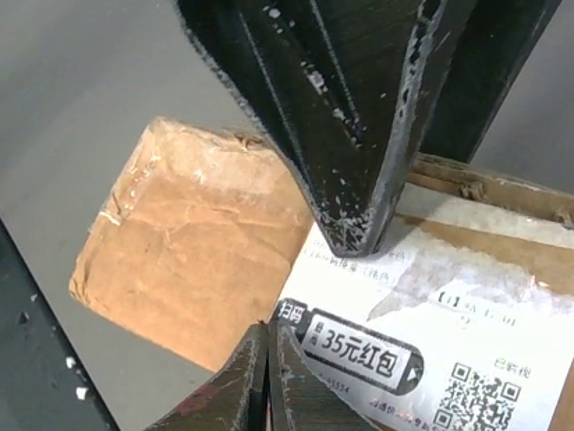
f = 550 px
- Compute the depth of the point at (442, 311) in camera coordinates. Report lengths in centimetres. Roughly is fine. Number only.
= 14
- Estimate the camera's range to the point at (358, 99). Report lengths in centimetres. Roughly is fine. Number only.
= 12
- Looking at this photo, what's the depth of the point at (400, 215) in centimetres? Roughly is fine. Number only.
= 15
